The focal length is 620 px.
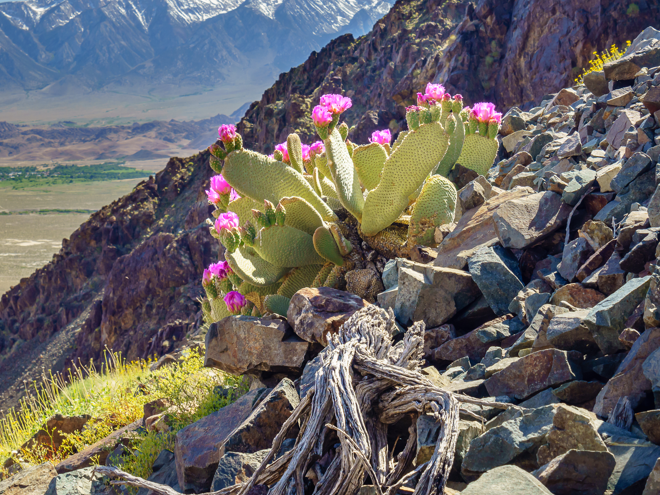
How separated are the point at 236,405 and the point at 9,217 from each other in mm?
80139

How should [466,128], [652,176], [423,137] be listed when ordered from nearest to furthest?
[652,176] → [423,137] → [466,128]

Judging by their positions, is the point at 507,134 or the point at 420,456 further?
the point at 507,134

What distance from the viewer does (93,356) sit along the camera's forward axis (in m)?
22.2

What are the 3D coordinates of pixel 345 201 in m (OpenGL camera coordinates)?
(0.11, 0.35, -4.81)

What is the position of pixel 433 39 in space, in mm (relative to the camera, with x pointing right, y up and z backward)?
(4394, 8850, -27378)

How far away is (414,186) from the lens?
474cm

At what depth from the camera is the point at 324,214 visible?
5026 mm

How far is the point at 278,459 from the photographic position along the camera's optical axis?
7.57ft

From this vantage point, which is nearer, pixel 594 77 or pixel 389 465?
pixel 389 465

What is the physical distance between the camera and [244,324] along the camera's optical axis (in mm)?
3950

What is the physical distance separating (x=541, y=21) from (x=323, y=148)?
53.9ft

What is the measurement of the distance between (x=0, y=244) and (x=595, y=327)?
6649cm

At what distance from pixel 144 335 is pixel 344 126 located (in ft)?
55.9

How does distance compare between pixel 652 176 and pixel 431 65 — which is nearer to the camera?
pixel 652 176

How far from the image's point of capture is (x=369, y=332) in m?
2.88

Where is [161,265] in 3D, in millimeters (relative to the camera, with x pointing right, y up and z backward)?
(-6184, -668, -22464)

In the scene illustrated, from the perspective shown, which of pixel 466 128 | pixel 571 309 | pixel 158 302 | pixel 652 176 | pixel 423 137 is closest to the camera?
pixel 571 309

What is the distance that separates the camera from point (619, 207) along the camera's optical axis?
3609mm

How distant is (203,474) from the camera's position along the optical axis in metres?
2.94

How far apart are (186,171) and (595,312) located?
93.7ft

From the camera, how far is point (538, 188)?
477 cm

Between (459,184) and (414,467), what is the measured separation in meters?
4.17
